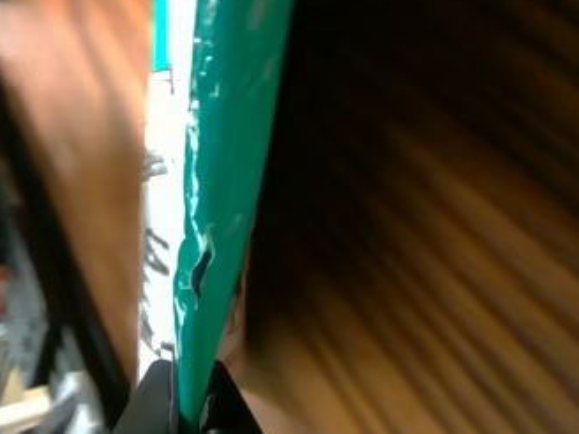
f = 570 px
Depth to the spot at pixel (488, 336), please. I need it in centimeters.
About 12.5 centimeters.
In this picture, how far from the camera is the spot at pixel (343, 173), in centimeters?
About 14.9 centimeters.
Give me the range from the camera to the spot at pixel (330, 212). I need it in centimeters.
Maybe 15.3 centimeters.
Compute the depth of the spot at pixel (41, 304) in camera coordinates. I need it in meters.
Approximately 0.259 meters.
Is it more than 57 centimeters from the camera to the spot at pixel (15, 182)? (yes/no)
No
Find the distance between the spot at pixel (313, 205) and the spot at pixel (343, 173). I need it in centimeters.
Close to 1.4 centimeters.
